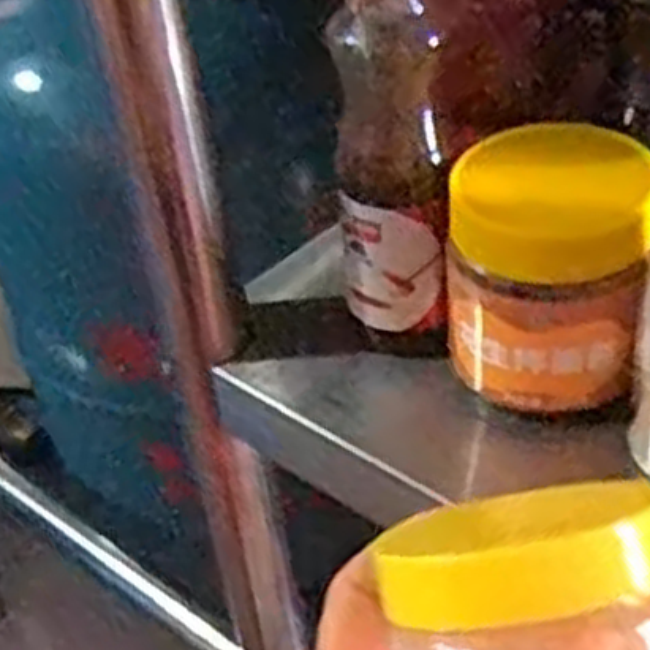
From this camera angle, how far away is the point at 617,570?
0.256 meters

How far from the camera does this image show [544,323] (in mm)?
416

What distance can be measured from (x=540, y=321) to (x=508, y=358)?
18mm

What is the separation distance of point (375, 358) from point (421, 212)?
0.067 meters

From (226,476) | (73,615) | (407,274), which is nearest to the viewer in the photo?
(407,274)

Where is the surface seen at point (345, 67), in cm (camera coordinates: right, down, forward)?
(0.7, -8.9, 42.9)

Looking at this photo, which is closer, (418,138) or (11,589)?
(418,138)

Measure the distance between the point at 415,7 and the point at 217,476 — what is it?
0.246 meters

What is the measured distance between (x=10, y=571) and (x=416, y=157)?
70.8 centimetres

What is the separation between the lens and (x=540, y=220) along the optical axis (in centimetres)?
40.8

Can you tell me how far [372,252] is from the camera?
0.454 meters

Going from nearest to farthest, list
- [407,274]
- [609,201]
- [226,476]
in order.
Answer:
[609,201]
[407,274]
[226,476]

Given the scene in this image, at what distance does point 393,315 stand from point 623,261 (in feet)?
0.330

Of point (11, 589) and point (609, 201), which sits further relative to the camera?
point (11, 589)

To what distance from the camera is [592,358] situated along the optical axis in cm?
42.4

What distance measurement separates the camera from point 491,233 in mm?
416

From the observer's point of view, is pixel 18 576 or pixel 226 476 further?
pixel 18 576

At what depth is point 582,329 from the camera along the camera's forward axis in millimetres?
418

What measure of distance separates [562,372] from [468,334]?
1.57 inches

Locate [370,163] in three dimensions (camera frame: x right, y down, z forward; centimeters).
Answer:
(1.6, -5.7, 43.8)

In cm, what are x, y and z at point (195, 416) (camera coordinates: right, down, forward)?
(-5.8, 4.1, 54.1)

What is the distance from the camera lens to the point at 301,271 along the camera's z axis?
1.751 ft

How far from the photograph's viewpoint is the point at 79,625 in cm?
98.8
